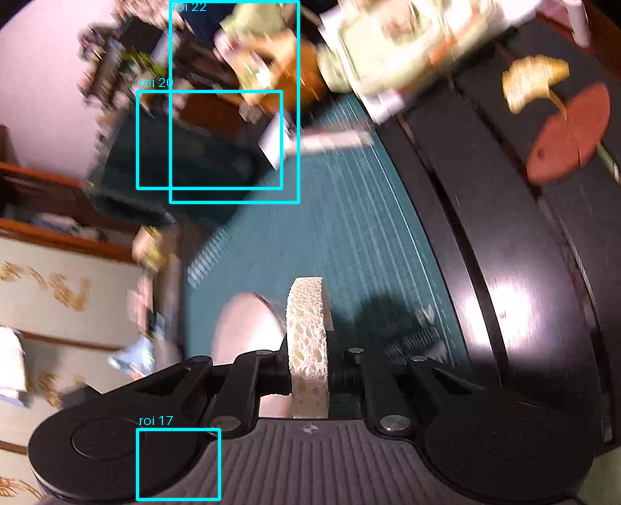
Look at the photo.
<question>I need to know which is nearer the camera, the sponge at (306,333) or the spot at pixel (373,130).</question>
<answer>The sponge at (306,333).</answer>
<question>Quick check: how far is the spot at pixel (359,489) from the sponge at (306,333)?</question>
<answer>Roughly 0.058 m.</answer>
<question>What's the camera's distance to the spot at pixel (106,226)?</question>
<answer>Roughly 2.884 m.</answer>
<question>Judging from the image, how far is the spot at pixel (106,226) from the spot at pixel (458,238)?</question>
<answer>Roughly 3.821 m.</answer>
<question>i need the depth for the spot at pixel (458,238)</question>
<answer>Roughly 0.174 m.</answer>
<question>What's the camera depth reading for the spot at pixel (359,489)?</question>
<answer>Roughly 0.038 m.</answer>
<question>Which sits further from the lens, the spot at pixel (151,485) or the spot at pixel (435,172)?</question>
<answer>The spot at pixel (435,172).</answer>
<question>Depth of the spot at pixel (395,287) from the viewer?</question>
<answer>Roughly 0.203 m.</answer>
